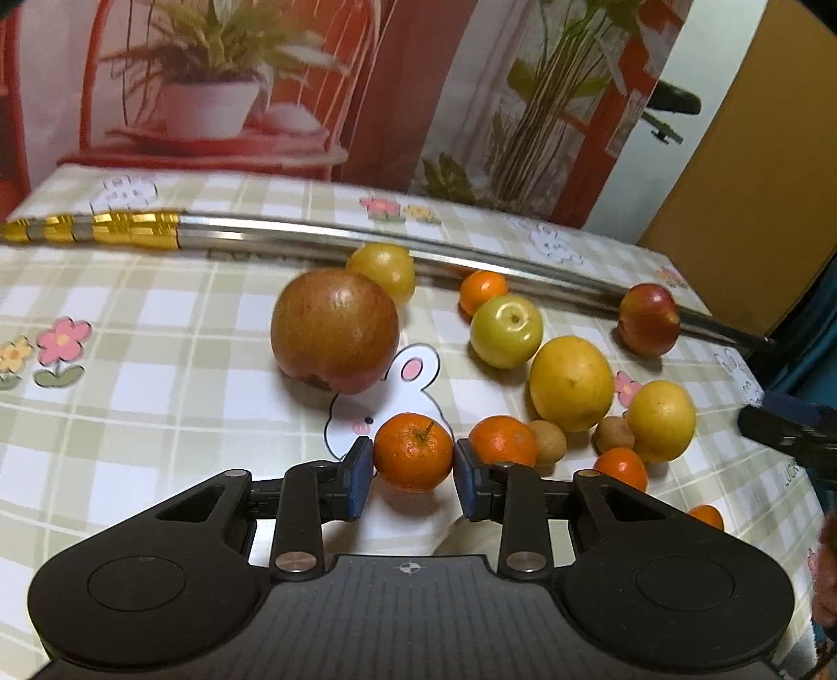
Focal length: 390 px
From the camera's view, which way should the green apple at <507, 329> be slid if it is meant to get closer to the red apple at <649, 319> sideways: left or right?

right

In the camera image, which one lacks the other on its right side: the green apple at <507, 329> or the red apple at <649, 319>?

the red apple

